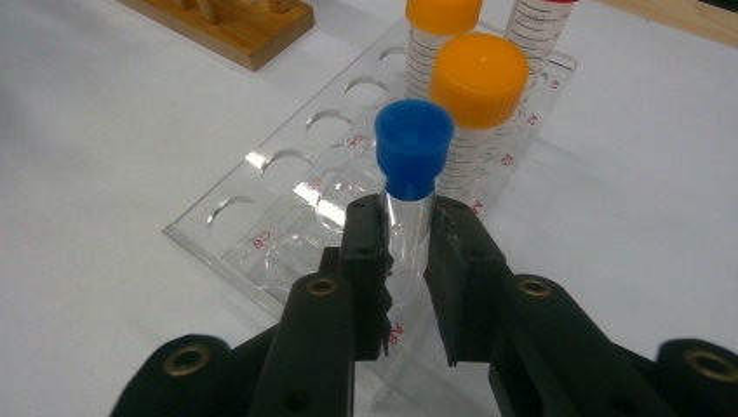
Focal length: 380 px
Tell me how far into the scene the blue cap sits, measured from the camera.
1: 6.4 centimeters
2: 3.8 centimeters
3: 10.9 centimeters

1

What would you say the width of the blue cap is? Measure in centimeters.

1.2 centimeters

how long is the blue cap actually, not in the image
Measure in centimeters.

1.9 centimeters

